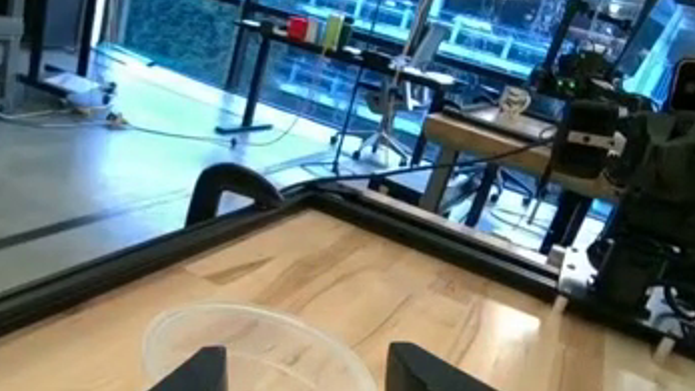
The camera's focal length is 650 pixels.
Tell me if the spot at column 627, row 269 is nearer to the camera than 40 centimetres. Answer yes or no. No.
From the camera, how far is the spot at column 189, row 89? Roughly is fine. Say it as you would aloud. Five hundred forty-four centimetres.
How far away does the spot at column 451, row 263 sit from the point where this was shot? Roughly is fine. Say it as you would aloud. Seventy-eight centimetres.
